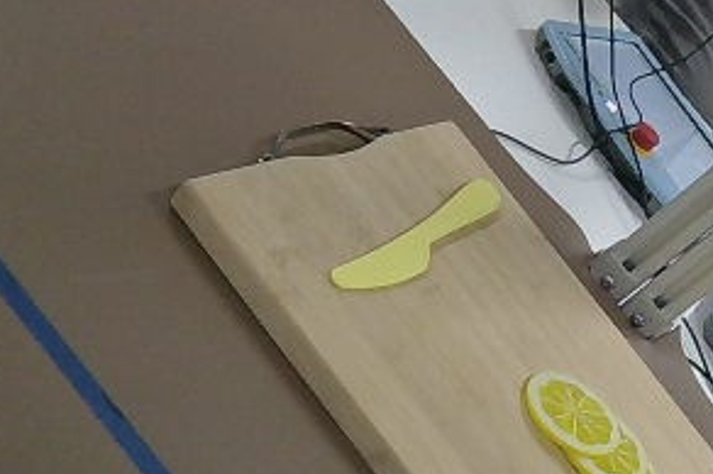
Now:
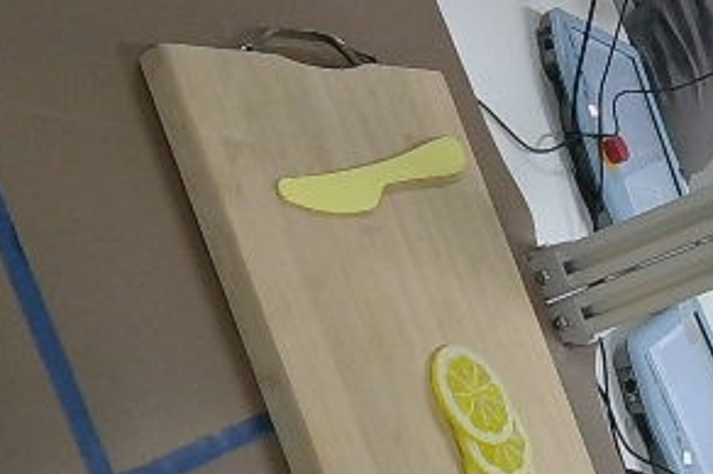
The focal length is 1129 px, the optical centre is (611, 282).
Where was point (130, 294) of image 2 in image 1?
[227, 419]
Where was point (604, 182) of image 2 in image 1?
[643, 170]
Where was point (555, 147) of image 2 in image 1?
[587, 153]
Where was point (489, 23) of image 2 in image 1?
[487, 56]
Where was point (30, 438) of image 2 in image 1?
out of view
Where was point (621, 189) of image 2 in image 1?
[661, 172]
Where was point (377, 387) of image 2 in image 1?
[479, 434]
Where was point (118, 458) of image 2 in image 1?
out of view
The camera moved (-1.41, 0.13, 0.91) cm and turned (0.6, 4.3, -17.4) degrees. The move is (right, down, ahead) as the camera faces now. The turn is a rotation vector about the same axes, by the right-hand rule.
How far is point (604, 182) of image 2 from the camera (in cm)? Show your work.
In image 1: (643, 170)
Lens distortion: small
Without the rotation = (643, 170) rotated by (-0.6, -4.3, 17.4) degrees = (590, 184)
Shift in x = 590 − 604 = -14 px
Pixels from centre = 590 − 611 = -21 px
Depth = (focal length × move right − pixels from centre × move ahead) / shift = (1129 × (-1.41) − (-21) × 0.91) / (-14) = (-1591.89 − (-19.11)) / (-14) = -1572.78 / (-14) = 112.3 cm
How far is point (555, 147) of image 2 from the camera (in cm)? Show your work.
In image 1: (587, 153)
Lens distortion: small
Without the rotation = (587, 153) rotated by (-0.6, -4.3, 17.4) degrees = (541, 150)
Shift in x = 541 − 555 = -14 px
Pixels from centre = 541 − 611 = -70 px
Depth = (focal length × move right − pixels from centre × move ahead) / shift = (1129 × (-1.41) − (-70) × 0.91) / (-14) = (-1591.89 − (-63.7)) / (-14) = -1528.19 / (-14) = 109.2 cm
